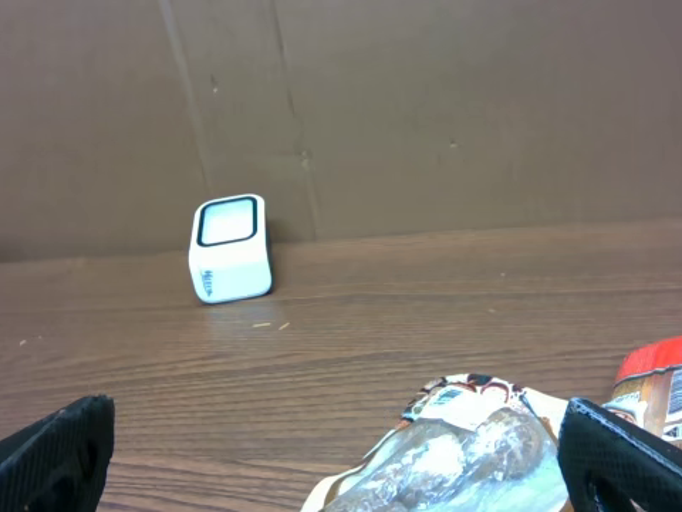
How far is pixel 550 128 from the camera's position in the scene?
0.56m

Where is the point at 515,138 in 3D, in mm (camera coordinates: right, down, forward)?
(214, -144, 568)

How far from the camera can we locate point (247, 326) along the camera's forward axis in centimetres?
48.7

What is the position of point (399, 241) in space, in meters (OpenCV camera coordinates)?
(0.079, -0.020, 0.624)

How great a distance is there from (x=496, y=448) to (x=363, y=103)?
443mm

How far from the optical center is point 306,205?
65.7cm

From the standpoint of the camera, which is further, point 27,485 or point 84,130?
point 84,130

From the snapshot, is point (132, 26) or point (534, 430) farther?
point (132, 26)

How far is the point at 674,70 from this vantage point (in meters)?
0.51

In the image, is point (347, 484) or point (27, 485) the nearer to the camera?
point (27, 485)

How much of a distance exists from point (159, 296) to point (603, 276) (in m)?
0.51

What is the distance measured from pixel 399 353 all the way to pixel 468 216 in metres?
0.28

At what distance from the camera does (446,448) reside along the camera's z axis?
0.27 m

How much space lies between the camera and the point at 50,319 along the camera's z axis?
0.56m

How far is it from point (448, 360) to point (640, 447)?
329mm

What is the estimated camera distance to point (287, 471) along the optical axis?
312 mm

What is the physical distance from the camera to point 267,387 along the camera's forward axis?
1.292 ft
